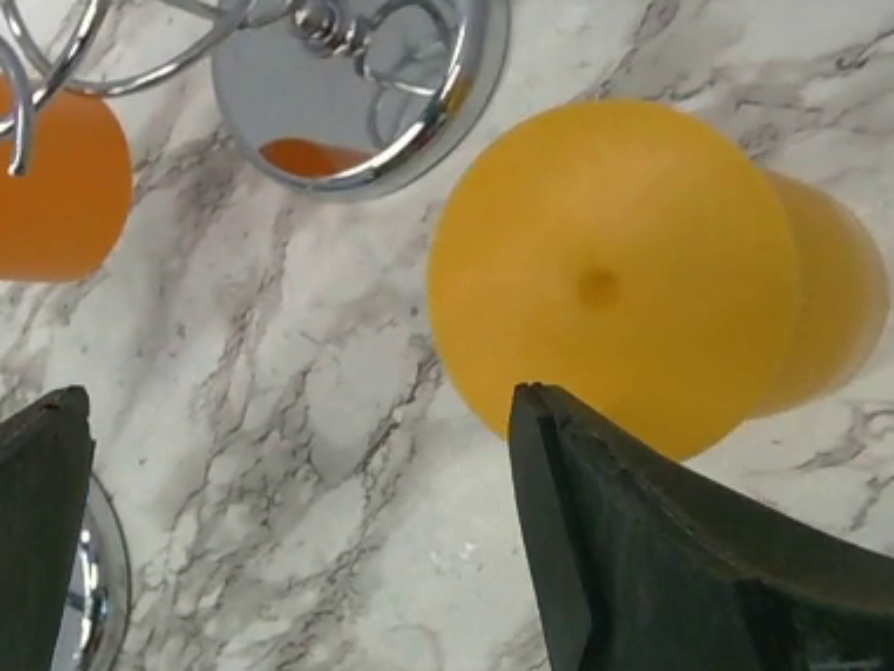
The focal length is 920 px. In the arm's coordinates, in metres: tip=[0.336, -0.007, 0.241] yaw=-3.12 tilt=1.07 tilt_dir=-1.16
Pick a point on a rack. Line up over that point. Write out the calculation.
Rack: pixel (357, 34)
Going straight down, the gripper lands at: (474, 394)
Offset right in the picture ≈ -0.121 m
Offset up in the picture ≈ 0.146 m
Picture right, in the arm's axes = (cos(yaw), sin(yaw)) = (cos(-3.12), sin(-3.12)) = (-1.000, -0.022)
Picture up, in the arm's axes = (-sin(yaw), cos(yaw)) = (0.022, -1.000)
Move = offset right * picture right + offset up * picture up = -0.121 * (-1.000, -0.022) + 0.146 * (0.022, -1.000) = (0.124, -0.143) m
Target = tip + move = (0.336, -0.007) + (0.124, -0.143) = (0.460, -0.150) m
Distance to move = sqrt(0.124^2 + (-0.143)^2) = 0.189 m
Already lined up (within 0.02 m)? 0.189 >= 0.02, so no
